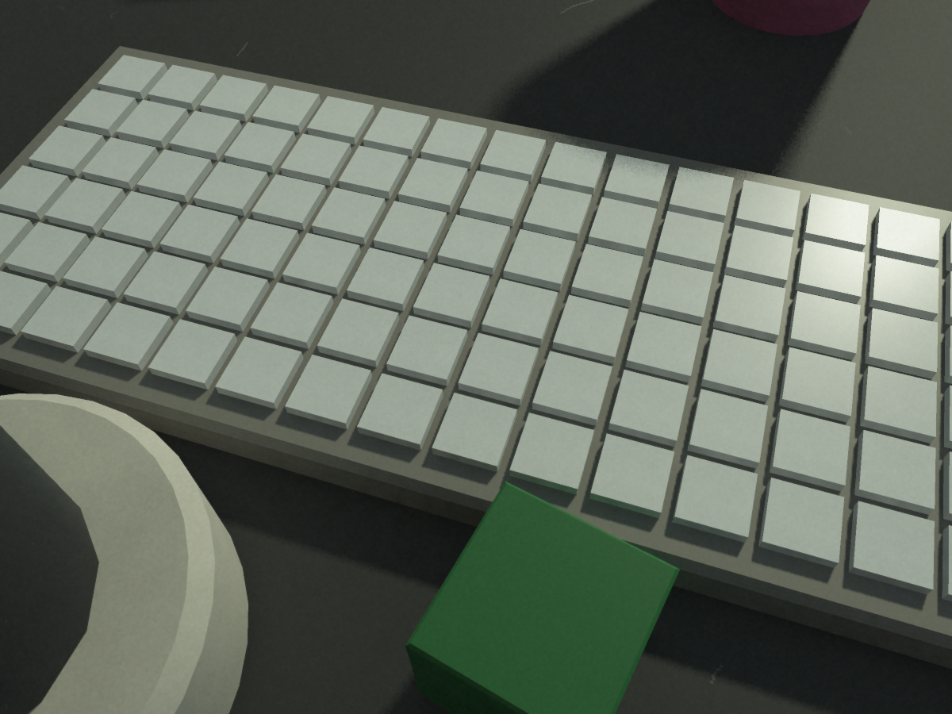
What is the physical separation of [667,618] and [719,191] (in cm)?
12.2

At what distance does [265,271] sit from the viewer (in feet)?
0.75

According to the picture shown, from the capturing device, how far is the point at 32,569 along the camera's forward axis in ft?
0.45

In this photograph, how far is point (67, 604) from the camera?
0.15m

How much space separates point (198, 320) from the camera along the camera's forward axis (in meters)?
0.22

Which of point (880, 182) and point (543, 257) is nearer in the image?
point (543, 257)

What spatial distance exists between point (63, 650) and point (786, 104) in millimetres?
268

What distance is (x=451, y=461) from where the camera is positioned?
19.6 cm

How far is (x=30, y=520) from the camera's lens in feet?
0.45

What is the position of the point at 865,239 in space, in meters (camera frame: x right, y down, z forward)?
(0.107, -0.032, 0.229)

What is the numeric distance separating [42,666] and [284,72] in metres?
0.22

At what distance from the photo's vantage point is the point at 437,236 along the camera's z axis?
0.773ft

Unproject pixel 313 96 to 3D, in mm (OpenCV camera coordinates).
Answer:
(-52, -84, 269)

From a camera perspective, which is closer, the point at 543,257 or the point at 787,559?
the point at 787,559

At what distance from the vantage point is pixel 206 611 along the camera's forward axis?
0.16 m

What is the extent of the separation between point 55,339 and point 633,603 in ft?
0.52

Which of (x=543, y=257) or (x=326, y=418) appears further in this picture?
(x=543, y=257)

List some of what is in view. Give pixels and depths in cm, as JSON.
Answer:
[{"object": "cube", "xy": [538, 615], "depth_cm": 15.1}]
